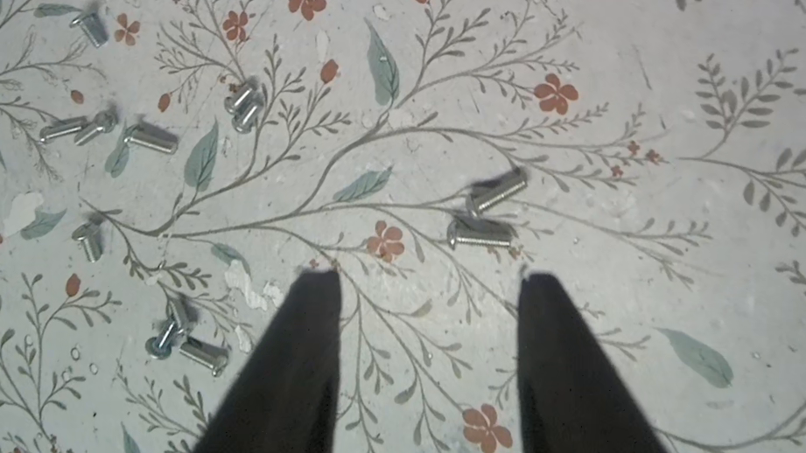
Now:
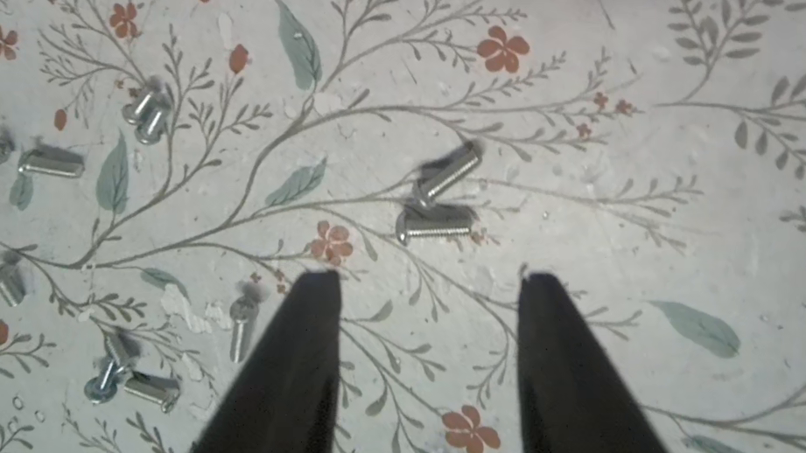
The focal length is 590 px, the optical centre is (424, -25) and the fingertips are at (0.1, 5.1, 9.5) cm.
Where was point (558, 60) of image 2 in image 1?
[601, 109]
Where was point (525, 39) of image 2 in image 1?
[575, 88]
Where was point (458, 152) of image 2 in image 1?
[507, 176]
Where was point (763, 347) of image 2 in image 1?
[753, 382]
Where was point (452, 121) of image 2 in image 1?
[505, 148]
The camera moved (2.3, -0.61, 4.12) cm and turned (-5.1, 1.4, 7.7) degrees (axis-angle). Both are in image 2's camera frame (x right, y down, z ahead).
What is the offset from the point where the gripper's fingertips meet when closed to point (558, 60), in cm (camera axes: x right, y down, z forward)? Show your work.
In image 1: (601, 109)
Lens distortion: small
With the camera's turn undone = (601, 109) rotated by (5.1, -1.4, -7.7) degrees = (596, 31)
Shift in x = 596 − 558 = 38 px
Pixels from centre = 596 − 424 = 172 px
Depth = (focal length × move right − pixels from centre × move ahead) ÷ shift = (590 × 2.3 − 172 × 4.12) ÷ 38 = (1357 − 708.64) ÷ 38 = 648.36 ÷ 38 = 17.1 cm
Right of the camera ≈ 3.9 cm
Down from the camera ≈ 2.3 cm
Offset = (right, down, depth) − fingertips = (3.9, 2.3, 17.1) − (0.1, 5.1, 9.5) = (3.8, -2.8, 7.6) cm
Between the fingers? no
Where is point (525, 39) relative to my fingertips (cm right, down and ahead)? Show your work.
In image 1: (575, 88)
Lens distortion: small
With the camera's turn undone = (575, 88) rotated by (5.1, -1.4, -7.7) degrees = (568, 14)
Shift in x = 568 − 525 = 43 px
Pixels from centre = 568 − 424 = 144 px
Depth = (focal length × move right − pixels from centre × move ahead) ÷ shift = (590 × 2.3 − 144 × 4.12) ÷ 43 = (1357 − 593.28) ÷ 43 = 763.72 ÷ 43 = 17.8 cm
Right of the camera = (x − centre x) × depth ÷ focal length = (525 − 424) × 17.8 ÷ 590 = 3.0 cm
Down from the camera = (y − centre y) × depth ÷ focal length = (39 − (-25)) × 17.8 ÷ 590 = 1.9 cm
Offset = (right, down, depth) − fingertips = (3.0, 1.9, 17.8) − (0.1, 5.1, 9.5) = (2.9, -3.2, 8.3) cm
Between the fingers? no
